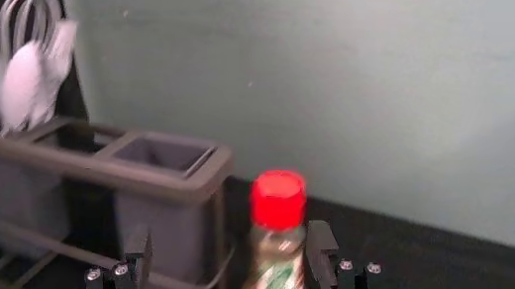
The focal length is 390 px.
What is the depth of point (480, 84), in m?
0.624
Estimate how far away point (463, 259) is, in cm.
39.1
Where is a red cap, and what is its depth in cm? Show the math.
Pixel: (278, 192)
Edge pixels: (278, 170), (278, 230)
Span in pixels = 230 − 170 = 60 px
Real span ≈ 3.6 cm
Distance = focal length × real span / span in pixels = 390 × 3.6 / 60 = 23.4 cm
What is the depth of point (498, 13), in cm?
58.3
